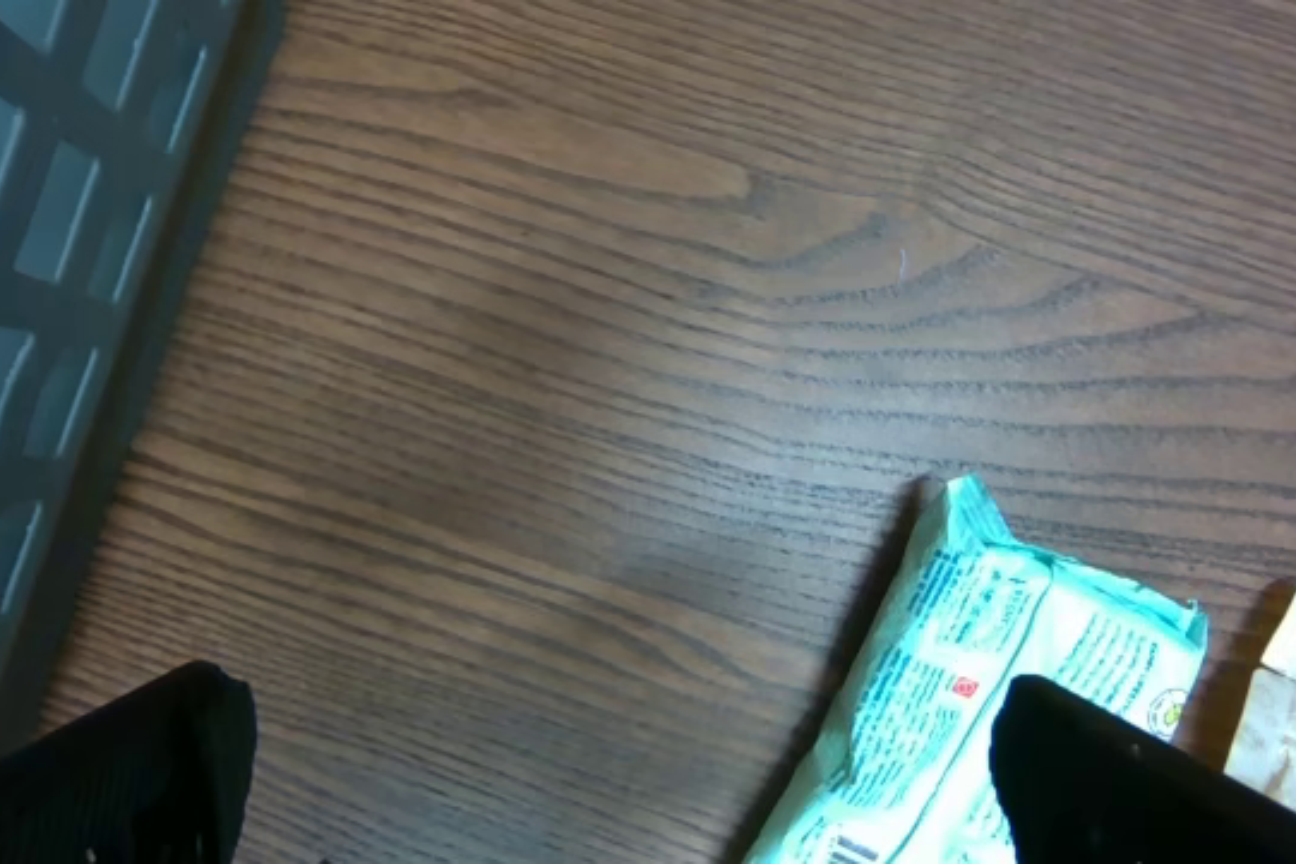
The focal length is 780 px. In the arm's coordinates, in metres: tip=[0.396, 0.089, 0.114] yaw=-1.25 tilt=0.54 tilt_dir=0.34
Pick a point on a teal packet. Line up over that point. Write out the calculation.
Teal packet: pixel (999, 610)
Where the gripper would land: (616, 594)
Error right in the image ~ 0.091 m
Error up in the image ~ 0.000 m
Image right, in the arm's axes = (cos(yaw), sin(yaw)) = (cos(-1.25), sin(-1.25)) = (0.315, -0.949)
Image up, in the arm's axes = (-sin(yaw), cos(yaw)) = (0.949, 0.315)
Move = error right * image right + error up * image up = 0.091 * (0.315, -0.949) + 0.000 * (0.949, 0.315) = (0.029, -0.086) m
New position = tip + move = (0.396, 0.089) + (0.029, -0.086) = (0.425, 0.003) m
Distance to move = sqrt(0.029**2 + (-0.086)**2) = 0.091 m
Already lined up (within 0.02 m)? 0.091 >= 0.02, so no
